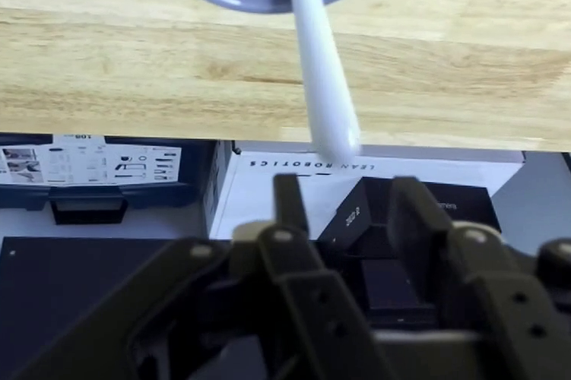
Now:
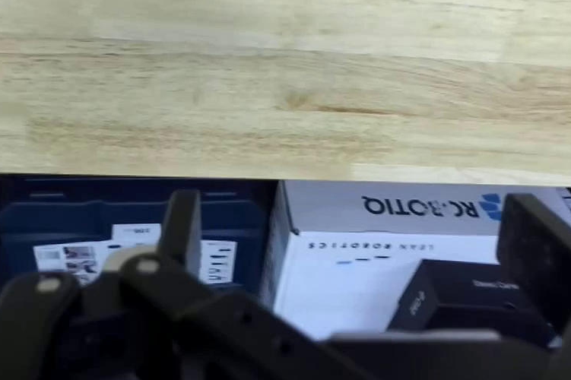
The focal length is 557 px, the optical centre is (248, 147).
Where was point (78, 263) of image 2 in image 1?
[20, 163]
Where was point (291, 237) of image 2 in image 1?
[233, 155]
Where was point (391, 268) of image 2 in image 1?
[331, 183]
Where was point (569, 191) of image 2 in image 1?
hidden
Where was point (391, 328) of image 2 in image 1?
[329, 232]
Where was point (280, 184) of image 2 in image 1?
hidden
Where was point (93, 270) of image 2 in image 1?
[37, 170]
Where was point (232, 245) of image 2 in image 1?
[177, 150]
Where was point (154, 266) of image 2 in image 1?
on the gripper
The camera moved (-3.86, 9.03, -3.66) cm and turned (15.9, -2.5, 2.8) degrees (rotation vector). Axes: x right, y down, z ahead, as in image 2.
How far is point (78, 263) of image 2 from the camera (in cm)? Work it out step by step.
Match in image 1: (20, 163)
Lens distortion: small
With the camera's turn undone = (20, 163) rotated by (-15.9, 2.5, -2.8) degrees = (42, 333)
Disparity in y = 333 - 263 = 70 px
Pixels from centre = 333 - 147 = 186 px
Depth = (focal length * move down - pixels from centre * move ahead) / disparity = (557 * 9.03 - 186 * (-3.66)) / 70 = (5029.71 - (-680.76)) / 70 = 5710.47 / 70 = 81.6 cm
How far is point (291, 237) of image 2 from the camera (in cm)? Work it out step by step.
Match in image 1: (233, 155)
Lens distortion: small
With the camera's turn undone = (233, 155) rotated by (-15.9, 2.5, -2.8) degrees = (262, 314)
Disparity in y = 314 - 237 = 77 px
Pixels from centre = 314 - 147 = 167 px
Depth = (focal length * move down - pixels from centre * move ahead) / disparity = (557 * 9.03 - 167 * (-3.66)) / 77 = (5029.71 - (-611.22)) / 77 = 5640.93 / 77 = 73.3 cm
